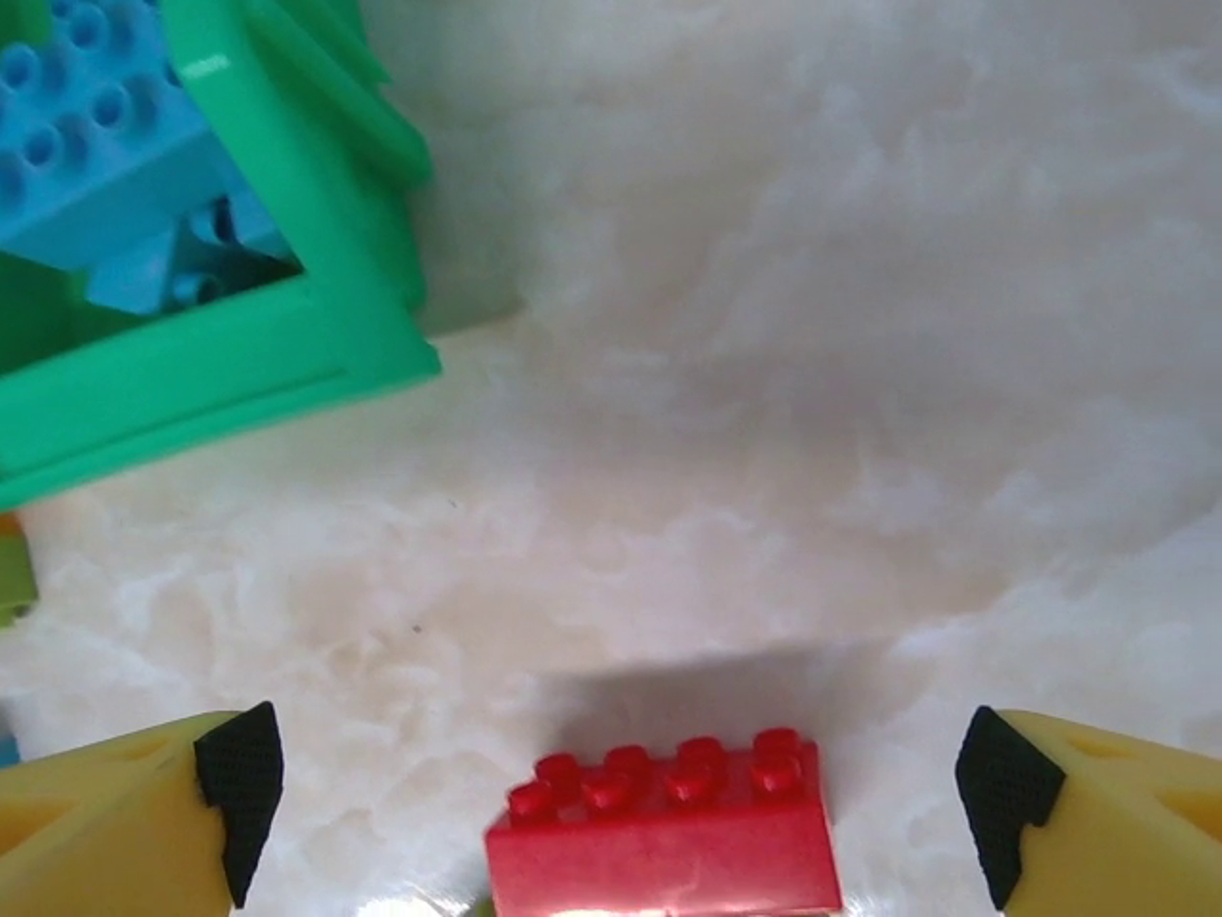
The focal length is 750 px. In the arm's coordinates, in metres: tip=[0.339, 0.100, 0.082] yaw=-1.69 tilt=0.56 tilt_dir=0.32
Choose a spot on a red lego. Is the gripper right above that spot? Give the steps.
Red lego: at (711, 830)
Spot straight below the gripper: (700, 644)
Offset right in the image ≈ 0.006 m
Offset up in the image ≈ -0.026 m
Image right, in the arm's axes = (cos(yaw), sin(yaw)) = (cos(-1.69), sin(-1.69)) = (-0.119, -0.993)
Image up, in the arm's axes = (-sin(yaw), cos(yaw)) = (0.993, -0.119)
Move = offset right × image right + offset up × image up = 0.006 × (-0.119, -0.993) + (-0.026) × (0.993, -0.119) = (-0.027, -0.003) m
Target = tip + move = (0.339, 0.100) + (-0.027, -0.003) = (0.312, 0.097) m
Distance to move = √((-0.027)² + (-0.003)²) = 0.027 m
Lined up (within 0.02 m)? 0.027 ≥ 0.02, so no
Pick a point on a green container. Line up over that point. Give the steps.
Green container: at (107, 390)
Spot straight below the gripper: (700, 644)
Offset right in the image ≈ -0.114 m
Offset up in the image ≈ 0.055 m
Image right, in the arm's axes = (cos(yaw), sin(yaw)) = (cos(-1.69), sin(-1.69)) = (-0.119, -0.993)
Image up, in the arm's axes = (-sin(yaw), cos(yaw)) = (0.993, -0.119)
Move = offset right × image right + offset up × image up = -0.114 × (-0.119, -0.993) + 0.055 × (0.993, -0.119) = (0.068, 0.107) m
Target = tip + move = (0.339, 0.100) + (0.068, 0.107) = (0.407, 0.207) m
Distance to move = √(0.068² + 0.107²) = 0.127 m
Lined up before moving (within 0.02 m)? 0.127 ≥ 0.02, so no
